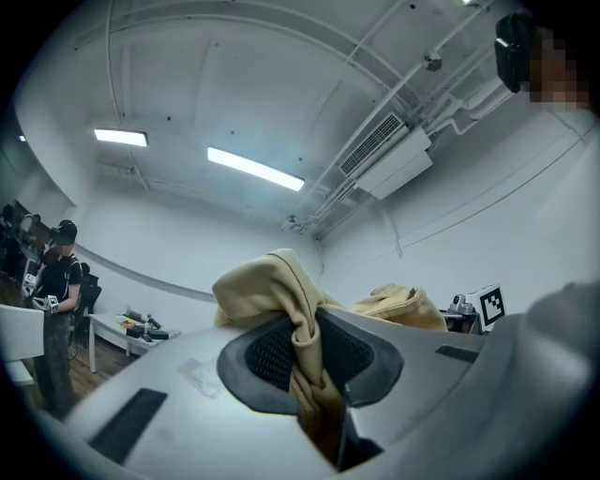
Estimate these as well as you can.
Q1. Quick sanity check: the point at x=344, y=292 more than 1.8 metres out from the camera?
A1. Yes

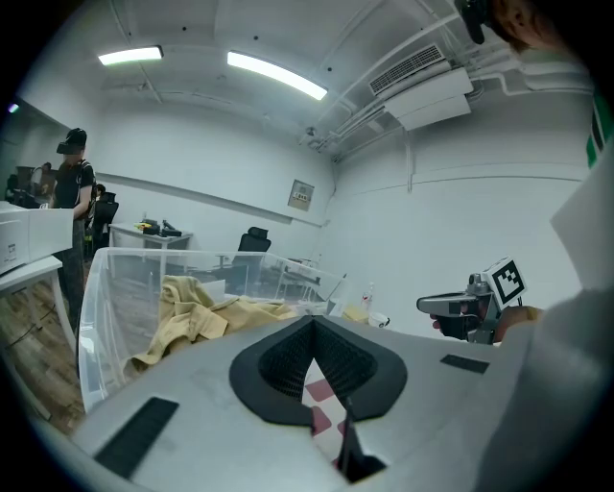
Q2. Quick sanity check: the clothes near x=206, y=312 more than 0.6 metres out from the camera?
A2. No

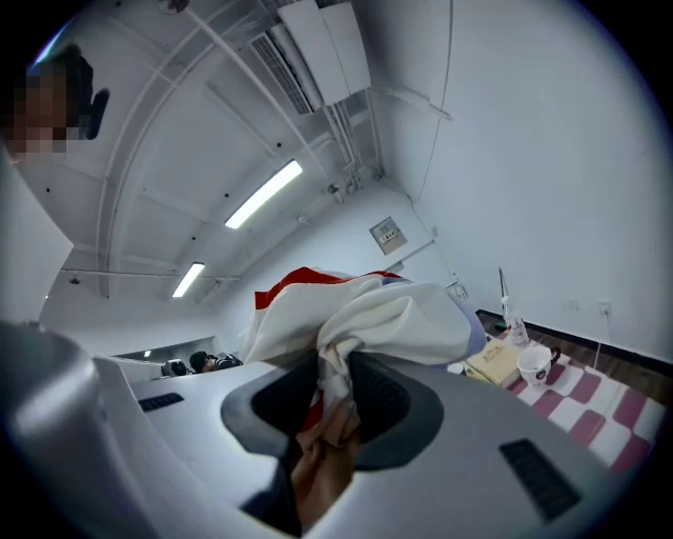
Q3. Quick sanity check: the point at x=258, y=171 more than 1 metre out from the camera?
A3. Yes

